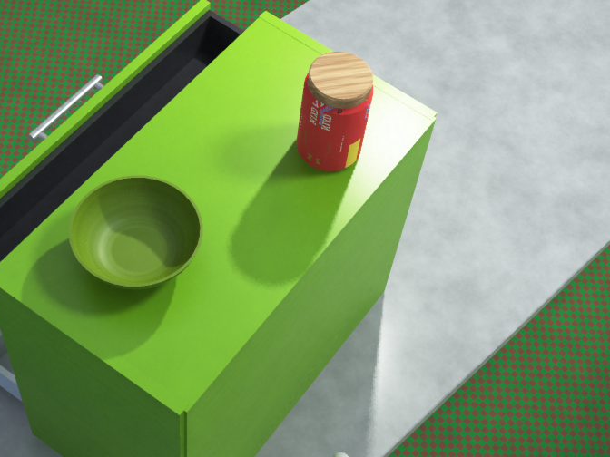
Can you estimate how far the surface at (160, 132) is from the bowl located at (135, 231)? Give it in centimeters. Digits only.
14
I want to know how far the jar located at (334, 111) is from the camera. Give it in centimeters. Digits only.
115
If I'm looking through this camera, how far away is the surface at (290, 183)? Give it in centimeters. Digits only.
123
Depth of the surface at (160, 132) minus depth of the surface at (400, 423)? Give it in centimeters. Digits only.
-28
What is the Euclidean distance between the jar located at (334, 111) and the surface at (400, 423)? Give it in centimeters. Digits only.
56
